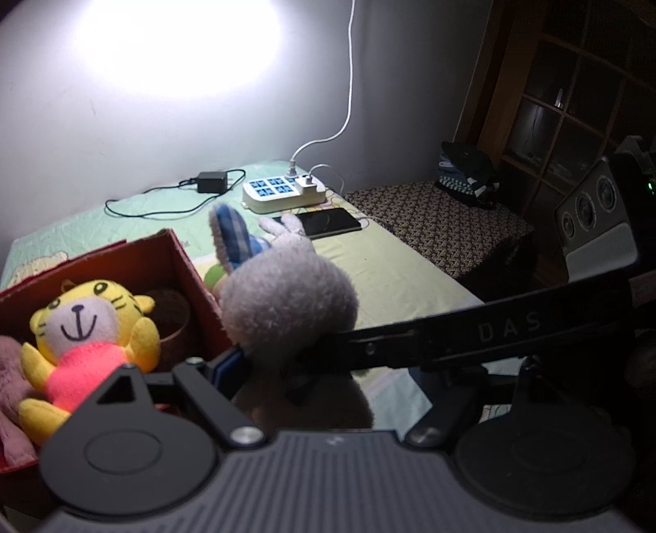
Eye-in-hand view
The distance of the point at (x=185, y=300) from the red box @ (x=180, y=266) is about 4.7 centimeters.
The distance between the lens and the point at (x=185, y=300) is 30.2 centimeters.
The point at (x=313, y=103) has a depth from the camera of 74.4 centimeters.
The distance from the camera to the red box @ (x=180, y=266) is 27.5 centimeters.
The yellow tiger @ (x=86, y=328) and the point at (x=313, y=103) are 77.1 centimeters apart.
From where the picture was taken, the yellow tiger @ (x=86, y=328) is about 18.2 centimeters away.
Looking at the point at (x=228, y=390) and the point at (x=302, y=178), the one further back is the point at (x=302, y=178).
